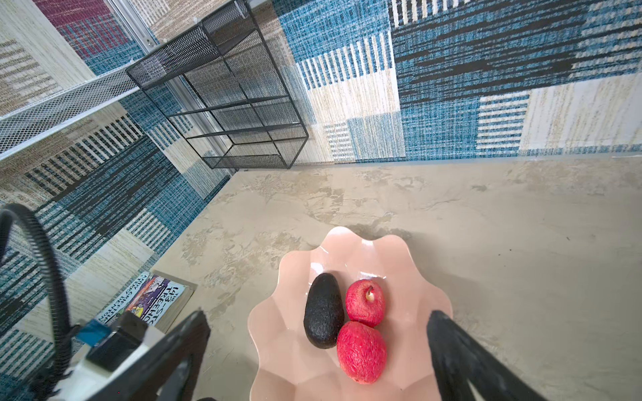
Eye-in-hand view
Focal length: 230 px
Quick one: the avocado relative to the gripper fingertips, in cm, axes x forward, y left, z up?
Answer: (19.6, -1.0, -9.4)
how far away is the small red apple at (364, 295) from the gripper's fingertips in x, y and z? use cm and camera axes x forward, y left, z up, measuring from the fingertips.
Answer: (19.5, -6.2, -6.7)
